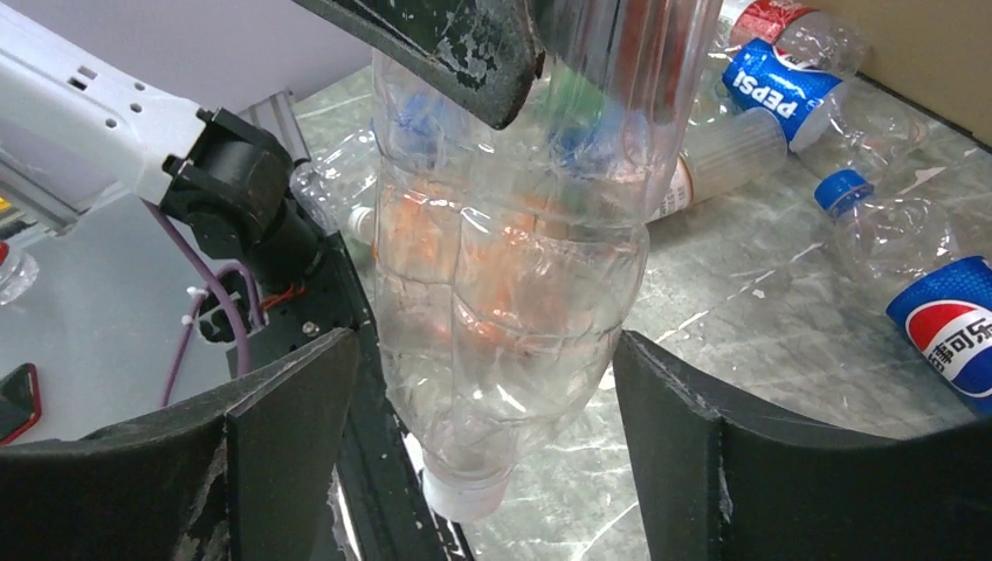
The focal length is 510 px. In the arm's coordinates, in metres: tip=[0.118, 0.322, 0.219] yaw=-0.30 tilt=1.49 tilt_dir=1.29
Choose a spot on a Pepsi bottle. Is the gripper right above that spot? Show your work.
Pepsi bottle: at (924, 279)
Spot straight below the gripper: (580, 494)
Error right in the image ≈ 0.208 m
Error up in the image ≈ 0.090 m
Image right, in the arm's axes = (cos(yaw), sin(yaw)) = (cos(-0.30), sin(-0.30)) = (0.955, -0.296)
Image up, in the arm's axes = (-sin(yaw), cos(yaw)) = (0.296, 0.955)
Move = error right × image right + error up × image up = 0.208 × (0.955, -0.296) + 0.090 × (0.296, 0.955) = (0.225, 0.024) m
New position = tip + move = (0.118, 0.322) + (0.225, 0.024) = (0.343, 0.346) m
Length of the move = √(0.225² + 0.024²) = 0.226 m
Lined up (within 0.02 m)? 0.226 ≥ 0.02, so no
